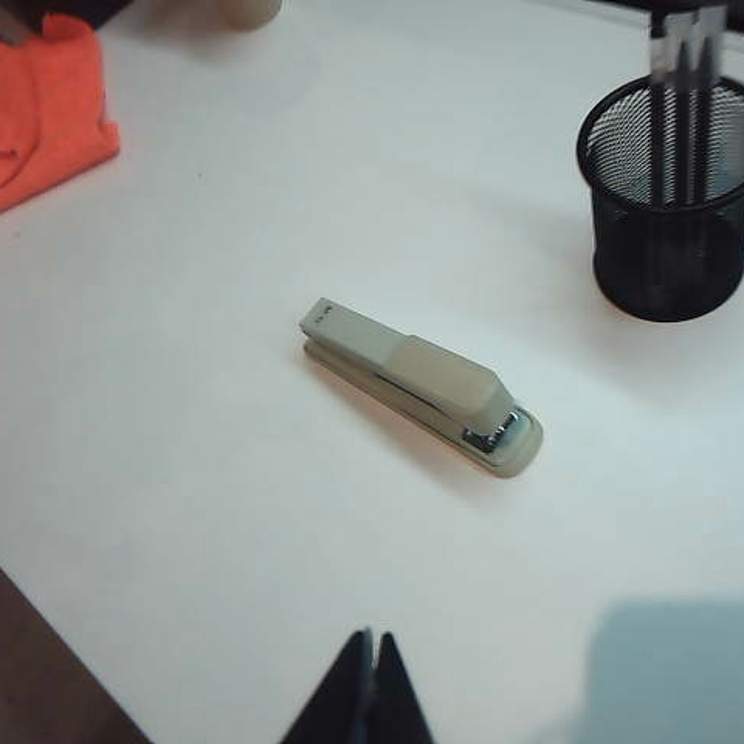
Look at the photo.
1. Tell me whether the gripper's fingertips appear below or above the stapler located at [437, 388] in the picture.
below
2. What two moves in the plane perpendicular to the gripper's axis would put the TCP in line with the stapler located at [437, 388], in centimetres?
right 0.4 / down 10.7
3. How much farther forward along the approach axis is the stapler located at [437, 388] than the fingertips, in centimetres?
22.9
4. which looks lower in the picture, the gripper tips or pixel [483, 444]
the gripper tips
